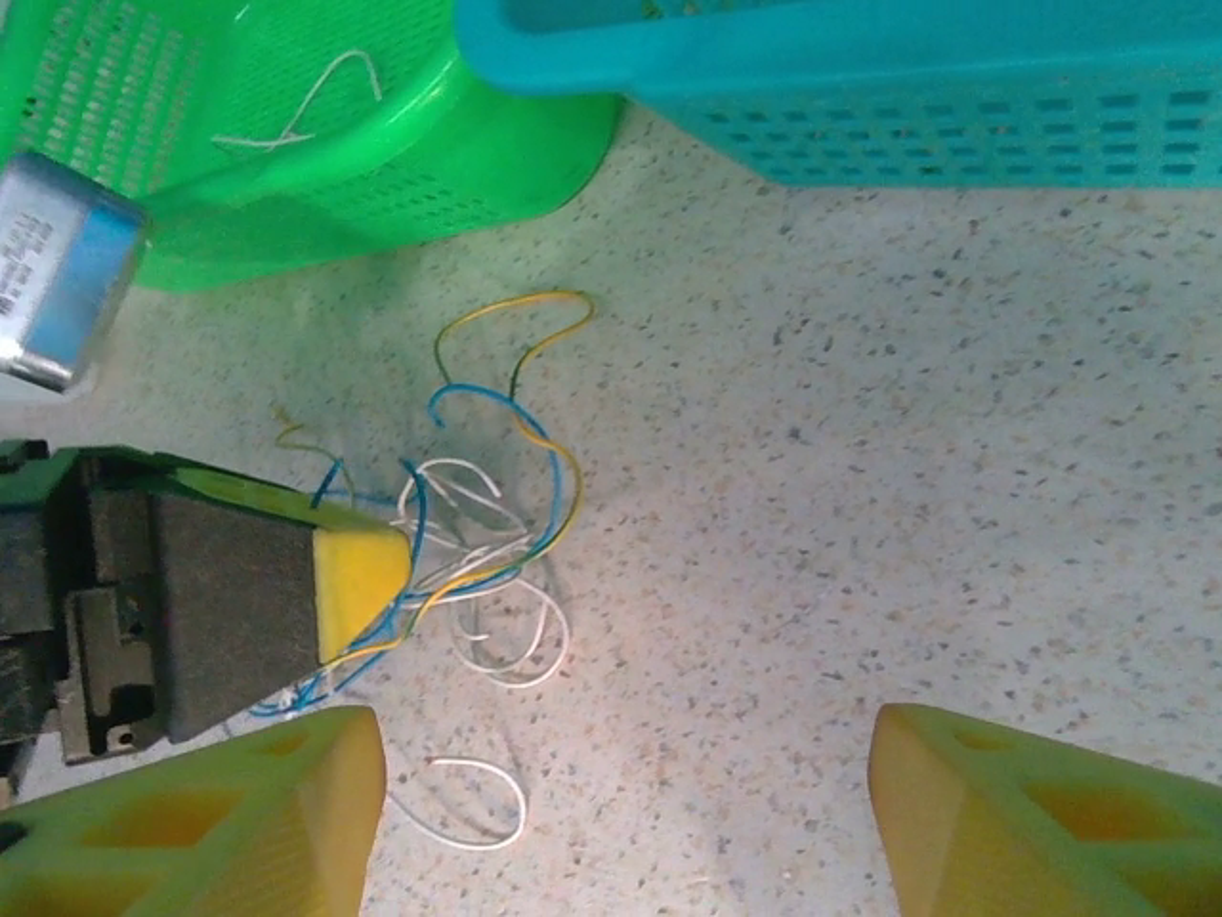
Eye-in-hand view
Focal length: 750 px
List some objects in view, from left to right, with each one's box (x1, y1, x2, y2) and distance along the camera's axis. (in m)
green plastic basket: [0, 0, 619, 290]; 0.425 m
blue plastic basket: [456, 0, 1222, 187]; 0.165 m

